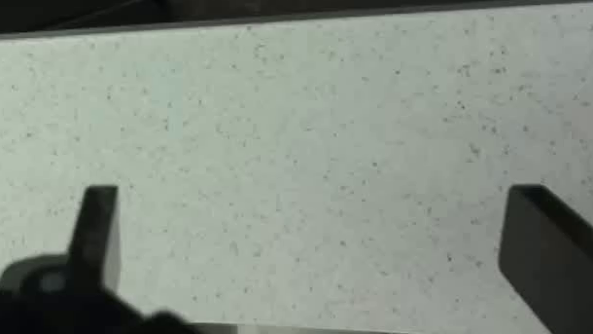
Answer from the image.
Straight-line distance, pixel [156, 5] to pixel [461, 15] in millimeters? Answer in JSON. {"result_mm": 926}
Tell me the distance from the camera to pixel [369, 232]. (Unit: millimeters) Answer in JSON. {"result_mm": 343}
Can you estimate how far pixel [253, 239] is from pixel [250, 299] in millimeters? Answer in JSON. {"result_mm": 32}
What's the camera depth reading for pixel [298, 100] in millimeters? Answer in JSON. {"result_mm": 327}
Say the depth of pixel [250, 299]. (Unit: millimeters) Answer in JSON. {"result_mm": 360}
